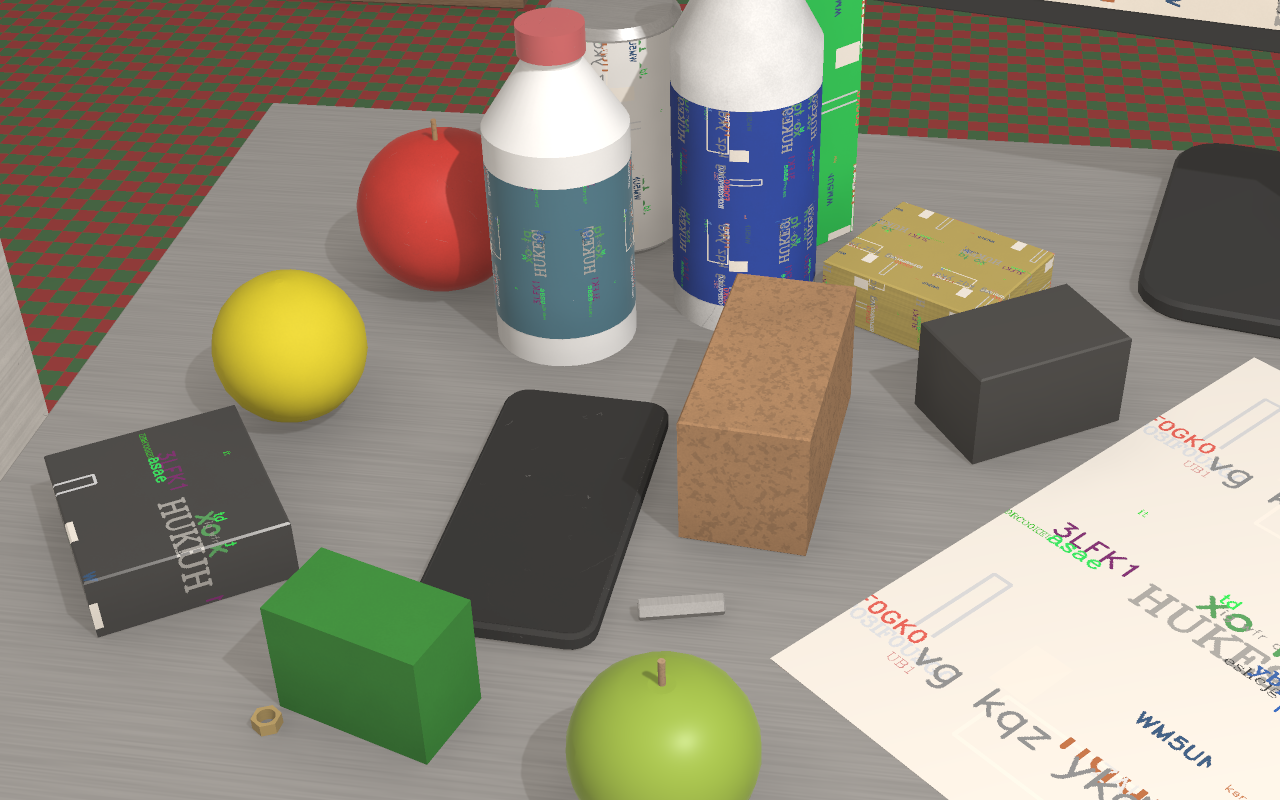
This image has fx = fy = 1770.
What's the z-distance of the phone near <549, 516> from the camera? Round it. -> 28 inches
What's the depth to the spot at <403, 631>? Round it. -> 24 inches
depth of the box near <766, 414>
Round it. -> 27 inches
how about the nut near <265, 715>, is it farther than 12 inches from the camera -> Yes
